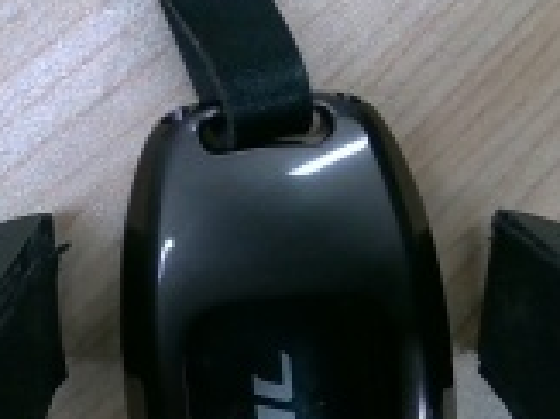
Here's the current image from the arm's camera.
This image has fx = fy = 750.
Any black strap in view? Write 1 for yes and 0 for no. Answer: 1
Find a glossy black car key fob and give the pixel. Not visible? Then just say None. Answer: 286,379
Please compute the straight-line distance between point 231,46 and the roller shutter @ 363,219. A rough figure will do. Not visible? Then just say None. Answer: None
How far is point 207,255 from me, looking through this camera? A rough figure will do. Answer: Depth: 88 millimeters.
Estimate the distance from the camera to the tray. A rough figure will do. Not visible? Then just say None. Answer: None
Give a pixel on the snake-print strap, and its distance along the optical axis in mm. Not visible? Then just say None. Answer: None
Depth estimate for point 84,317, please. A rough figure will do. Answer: Somewhere near 106 millimeters.
